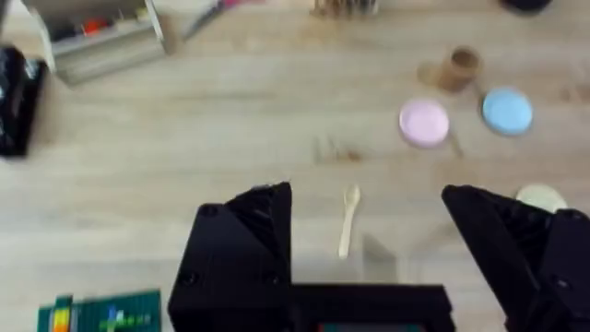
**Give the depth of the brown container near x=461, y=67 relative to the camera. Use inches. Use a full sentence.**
By my estimate, the brown container near x=461, y=67 is 22.1 inches from the camera.

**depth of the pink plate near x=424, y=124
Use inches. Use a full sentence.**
Seen from the camera, the pink plate near x=424, y=124 lies at a depth of 21.5 inches.

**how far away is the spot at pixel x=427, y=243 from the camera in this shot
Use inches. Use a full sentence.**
From the viewpoint of this photo, the spot at pixel x=427, y=243 is 19.2 inches away.

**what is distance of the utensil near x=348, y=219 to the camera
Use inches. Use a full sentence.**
Looking through the camera, the utensil near x=348, y=219 is about 19.5 inches away.

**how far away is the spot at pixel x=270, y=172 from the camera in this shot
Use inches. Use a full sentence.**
In this image, the depth of the spot at pixel x=270, y=172 is roughly 20.5 inches.

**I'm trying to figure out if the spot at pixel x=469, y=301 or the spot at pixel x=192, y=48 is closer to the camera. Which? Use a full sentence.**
In the depth comparison of the spot at pixel x=469, y=301 and the spot at pixel x=192, y=48, the closer one is the spot at pixel x=469, y=301.

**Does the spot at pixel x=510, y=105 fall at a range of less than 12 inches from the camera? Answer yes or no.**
No

